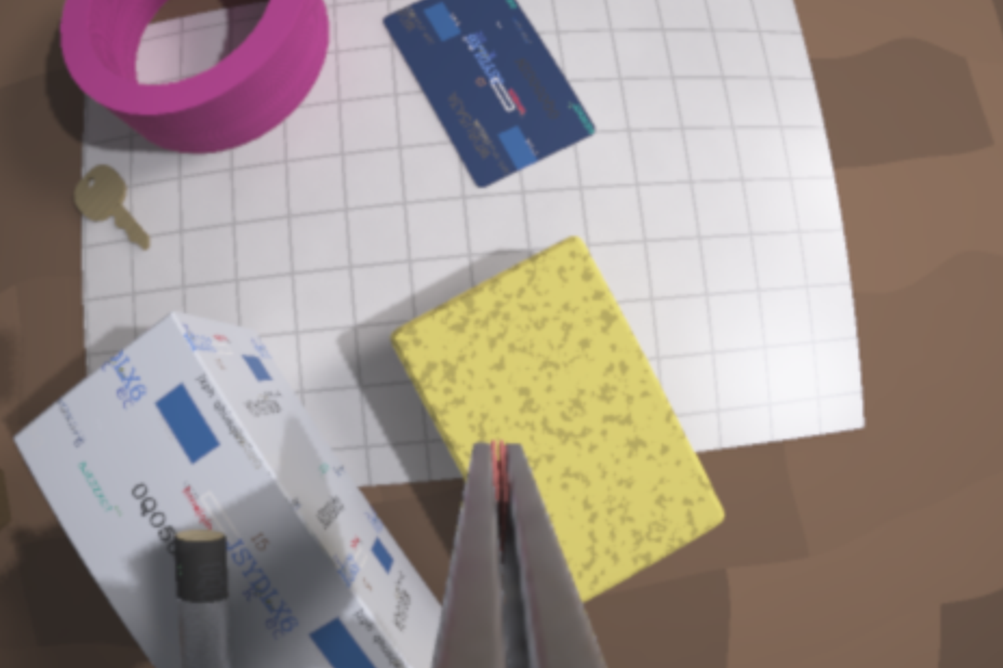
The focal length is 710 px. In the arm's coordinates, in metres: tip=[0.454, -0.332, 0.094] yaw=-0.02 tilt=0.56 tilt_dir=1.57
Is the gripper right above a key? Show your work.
Key: at (109, 202)
Going straight down, the gripper lands at: (483, 440)
Offset right in the picture: about -0.154 m
Offset up in the picture: about 0.090 m
Picture right, in the arm's axes = (cos(yaw), sin(yaw)) = (cos(-0.02), sin(-0.02)) = (1.000, -0.020)
Picture up, in the arm's axes = (-sin(yaw), cos(yaw)) = (0.020, 1.000)
Move = offset right * picture right + offset up * picture up = -0.154 * (1.000, -0.020) + 0.090 * (0.020, 1.000) = (-0.152, 0.093) m
Goal = tip + move = (0.454, -0.332) + (-0.152, 0.093) = (0.302, -0.239) m
Length of the move = sqrt((-0.152)^2 + 0.093^2) = 0.178 m
Lined up (within 0.02 m)? 0.178 >= 0.02, so no
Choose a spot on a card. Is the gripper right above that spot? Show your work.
Card: at (489, 78)
Going straight down, the gripper lands at: (483, 440)
Offset right in the picture: about 0.003 m
Offset up in the picture: about 0.138 m
Picture right, in the arm's axes = (cos(yaw), sin(yaw)) = (cos(-0.02), sin(-0.02)) = (1.000, -0.020)
Picture up, in the arm's axes = (-sin(yaw), cos(yaw)) = (0.020, 1.000)
Move = offset right * picture right + offset up * picture up = 0.003 * (1.000, -0.020) + 0.138 * (0.020, 1.000) = (0.006, 0.138) m
Goal = tip + move = (0.454, -0.332) + (0.006, 0.138) = (0.460, -0.194) m
Length of the move = sqrt(0.006^2 + 0.138^2) = 0.138 m
Lined up (within 0.02 m)? 0.138 >= 0.02, so no
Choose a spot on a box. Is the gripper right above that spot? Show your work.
Box: at (288, 558)
Going straight down, the gripper lands at: (483, 440)
Offset right in the picture: about -0.052 m
Offset up in the picture: about -0.030 m
Picture right, in the arm's axes = (cos(yaw), sin(yaw)) = (cos(-0.02), sin(-0.02)) = (1.000, -0.020)
Picture up, in the arm's axes = (-sin(yaw), cos(yaw)) = (0.020, 1.000)
Move = offset right * picture right + offset up * picture up = -0.052 * (1.000, -0.020) + (-0.030) * (0.020, 1.000) = (-0.053, -0.029) m
Goal = tip + move = (0.454, -0.332) + (-0.053, -0.029) = (0.401, -0.361) m
Length of the move = sqrt((-0.053)^2 + (-0.029)^2) = 0.060 m
Lined up (within 0.02 m)? 0.060 >= 0.02, so no
